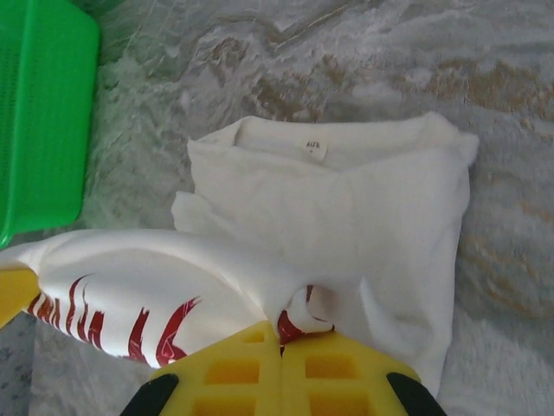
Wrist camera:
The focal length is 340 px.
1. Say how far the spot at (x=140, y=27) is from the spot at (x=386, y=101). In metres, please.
0.362 metres
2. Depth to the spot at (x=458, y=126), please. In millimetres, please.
211 millimetres
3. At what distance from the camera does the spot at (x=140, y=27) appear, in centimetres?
43.8 centimetres
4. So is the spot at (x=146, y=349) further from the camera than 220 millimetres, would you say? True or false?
false
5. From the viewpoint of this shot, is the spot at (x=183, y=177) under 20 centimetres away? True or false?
false
